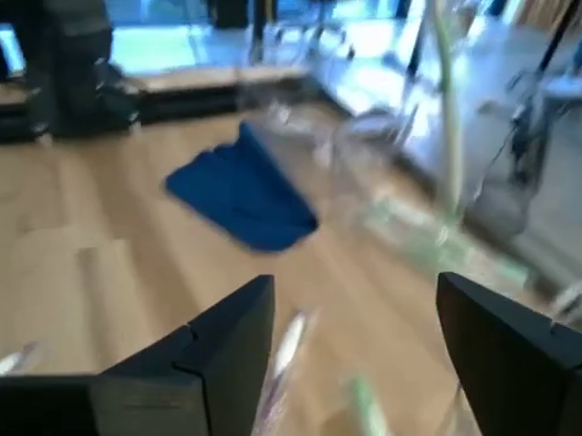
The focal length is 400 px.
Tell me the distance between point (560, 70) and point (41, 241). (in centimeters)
Roughly 425.2 cm in a straight line.
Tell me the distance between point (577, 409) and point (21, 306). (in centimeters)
Roughly 39.7 cm in a straight line.
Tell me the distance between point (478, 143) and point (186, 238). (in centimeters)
Roughly 243.6 cm in a straight line.
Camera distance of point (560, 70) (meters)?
It's 3.394 m away.
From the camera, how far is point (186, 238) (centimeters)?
About 42.4 cm.
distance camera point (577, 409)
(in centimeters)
Close to 5.3 cm.
